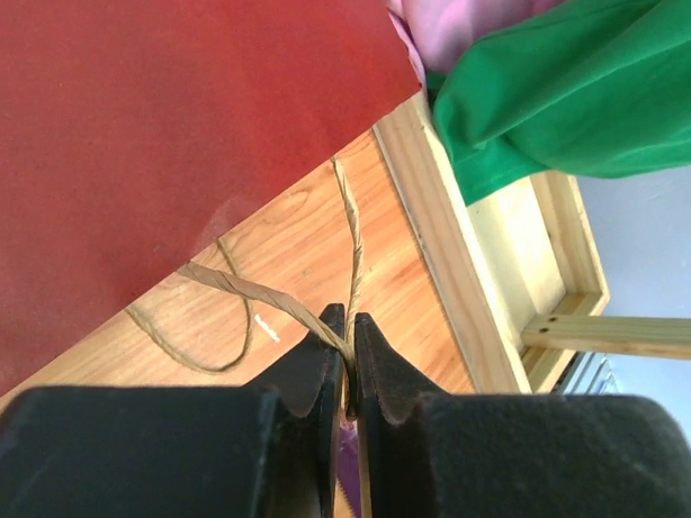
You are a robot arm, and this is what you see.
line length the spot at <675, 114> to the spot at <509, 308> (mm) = 244
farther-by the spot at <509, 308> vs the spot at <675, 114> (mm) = 170
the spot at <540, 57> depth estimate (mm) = 285
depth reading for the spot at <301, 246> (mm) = 334
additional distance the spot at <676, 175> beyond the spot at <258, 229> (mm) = 165
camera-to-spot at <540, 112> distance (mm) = 391
